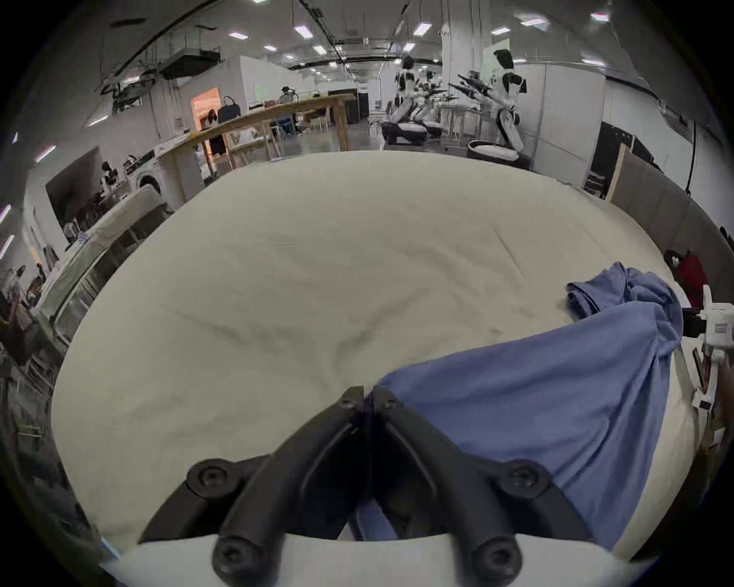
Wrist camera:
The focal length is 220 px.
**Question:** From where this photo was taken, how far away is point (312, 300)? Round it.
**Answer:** I'd say 22 cm.

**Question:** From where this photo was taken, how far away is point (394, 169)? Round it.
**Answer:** I'd say 53 cm.

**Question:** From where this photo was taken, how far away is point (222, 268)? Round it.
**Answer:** I'd say 27 cm.

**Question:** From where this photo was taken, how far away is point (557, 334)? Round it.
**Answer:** I'd say 16 cm.

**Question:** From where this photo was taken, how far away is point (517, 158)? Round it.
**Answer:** I'd say 160 cm.

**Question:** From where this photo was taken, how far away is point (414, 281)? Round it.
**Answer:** I'd say 23 cm.

